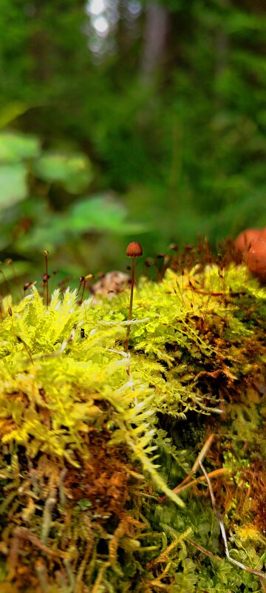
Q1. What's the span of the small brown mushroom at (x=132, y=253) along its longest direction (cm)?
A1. 3.3 centimetres.

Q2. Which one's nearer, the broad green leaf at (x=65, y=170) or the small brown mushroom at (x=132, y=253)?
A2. The small brown mushroom.

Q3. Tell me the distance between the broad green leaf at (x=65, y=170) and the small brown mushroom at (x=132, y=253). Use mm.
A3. 513 millimetres.

